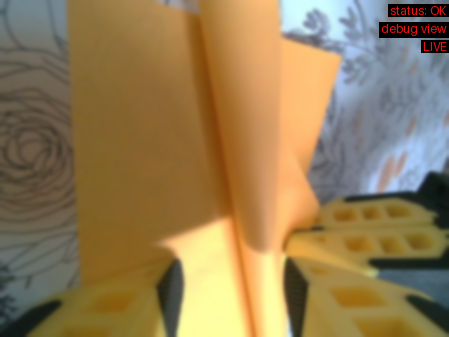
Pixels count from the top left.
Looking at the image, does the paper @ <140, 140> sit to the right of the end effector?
No.
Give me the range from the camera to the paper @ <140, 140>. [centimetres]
7.1
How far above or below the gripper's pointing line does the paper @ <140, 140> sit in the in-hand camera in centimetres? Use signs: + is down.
-4.7
